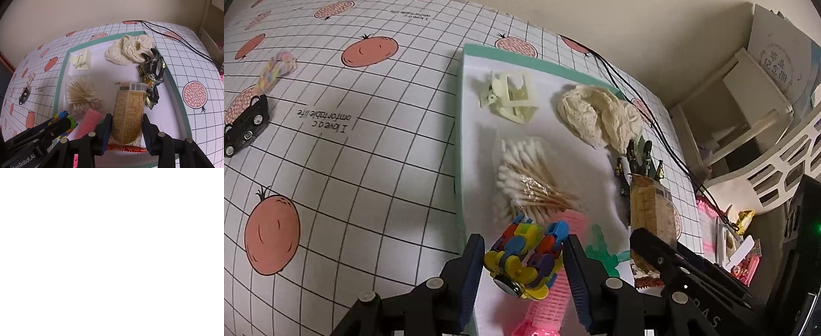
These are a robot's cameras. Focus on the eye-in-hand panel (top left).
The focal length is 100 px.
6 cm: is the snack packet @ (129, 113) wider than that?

Nope

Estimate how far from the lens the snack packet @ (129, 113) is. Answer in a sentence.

The snack packet @ (129, 113) sits about 10.7 cm away.

